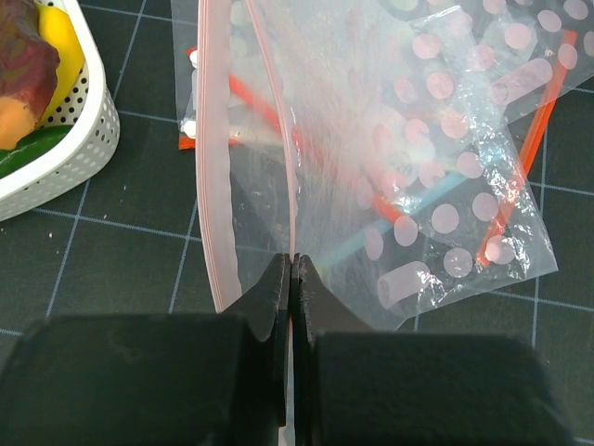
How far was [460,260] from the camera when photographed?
0.32 m

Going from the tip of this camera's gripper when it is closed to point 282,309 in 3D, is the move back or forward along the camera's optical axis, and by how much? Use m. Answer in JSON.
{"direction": "back", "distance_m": 0.061}

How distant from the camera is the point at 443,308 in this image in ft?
1.04

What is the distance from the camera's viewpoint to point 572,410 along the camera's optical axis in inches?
11.90

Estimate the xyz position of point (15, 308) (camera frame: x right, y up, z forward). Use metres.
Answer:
(-0.245, -0.074, 0.311)

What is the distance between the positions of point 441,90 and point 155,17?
0.30 meters

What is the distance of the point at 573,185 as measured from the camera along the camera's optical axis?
1.117 ft

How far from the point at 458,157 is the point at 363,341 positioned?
0.34m

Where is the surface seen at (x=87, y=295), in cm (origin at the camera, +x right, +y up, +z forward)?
(-18.4, -6.3, 31.4)

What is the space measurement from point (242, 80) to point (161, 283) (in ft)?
0.64

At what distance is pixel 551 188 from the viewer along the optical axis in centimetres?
34.0

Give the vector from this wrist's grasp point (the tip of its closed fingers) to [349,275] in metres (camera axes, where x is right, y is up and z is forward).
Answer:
(0.047, -0.028, 0.166)

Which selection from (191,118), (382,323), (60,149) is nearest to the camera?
(60,149)

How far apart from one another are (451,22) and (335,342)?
0.41m

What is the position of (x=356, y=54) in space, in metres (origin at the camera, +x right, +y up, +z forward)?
(0.056, 0.160, 0.345)

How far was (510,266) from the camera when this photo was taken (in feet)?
1.06

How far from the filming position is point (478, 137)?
13.34 inches

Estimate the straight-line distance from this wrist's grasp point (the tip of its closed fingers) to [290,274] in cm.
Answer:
3.2

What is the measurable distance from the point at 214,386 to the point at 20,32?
0.37 m

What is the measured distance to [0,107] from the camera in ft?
0.82

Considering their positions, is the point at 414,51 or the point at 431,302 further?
the point at 414,51

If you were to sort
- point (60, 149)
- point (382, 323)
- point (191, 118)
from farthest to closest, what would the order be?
point (191, 118), point (382, 323), point (60, 149)

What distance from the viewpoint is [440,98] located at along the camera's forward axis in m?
0.34

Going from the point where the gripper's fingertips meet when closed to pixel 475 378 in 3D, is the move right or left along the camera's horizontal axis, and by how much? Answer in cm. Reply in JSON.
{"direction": "right", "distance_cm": 1.8}

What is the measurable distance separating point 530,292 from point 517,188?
0.10 m

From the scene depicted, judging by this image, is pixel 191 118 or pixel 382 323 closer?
pixel 382 323

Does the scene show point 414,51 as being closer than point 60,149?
No
